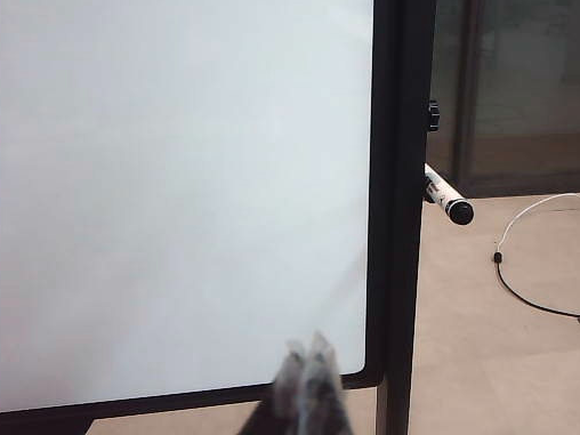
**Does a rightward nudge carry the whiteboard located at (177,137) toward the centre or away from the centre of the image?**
toward the centre

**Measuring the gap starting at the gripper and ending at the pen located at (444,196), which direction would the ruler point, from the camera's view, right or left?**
right

